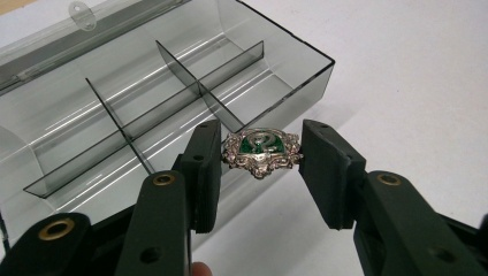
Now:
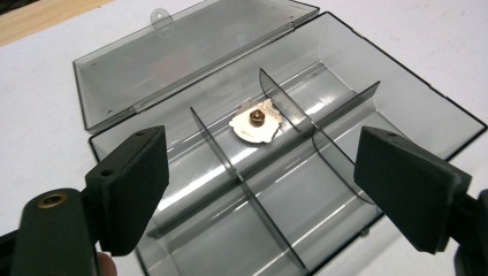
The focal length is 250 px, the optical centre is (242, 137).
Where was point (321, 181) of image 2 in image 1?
hidden
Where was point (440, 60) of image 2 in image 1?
[333, 26]
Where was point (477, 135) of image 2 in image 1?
[323, 67]
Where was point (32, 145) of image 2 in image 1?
out of view
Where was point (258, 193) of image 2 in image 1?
[150, 151]
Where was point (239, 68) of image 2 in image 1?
[134, 40]
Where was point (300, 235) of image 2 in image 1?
hidden
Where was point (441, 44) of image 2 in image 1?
[335, 13]
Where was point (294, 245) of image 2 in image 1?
hidden
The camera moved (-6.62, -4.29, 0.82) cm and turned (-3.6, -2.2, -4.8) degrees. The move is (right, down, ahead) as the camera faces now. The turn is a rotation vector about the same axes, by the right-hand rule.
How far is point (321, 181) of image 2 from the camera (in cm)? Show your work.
Match in image 1: hidden, so can't triangulate
Depth by eye ≈ 16.5 cm
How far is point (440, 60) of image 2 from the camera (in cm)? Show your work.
Match in image 1: (333, 26)
Lens distortion: small
Without the rotation = (333, 26) rotated by (3.6, 2.2, 4.8) degrees = (357, 14)
Parallax in x = 357 − 440 = -83 px
Pixels from centre = 357 − 242 = 115 px
Depth = (focal length × move right − pixels from centre × move ahead) / parallax = (250 × (-6.62) − 115 × 0.82) / (-83) = (-1655 − 94.3) / (-83) = -1749.3 / (-83) = 21.1 cm
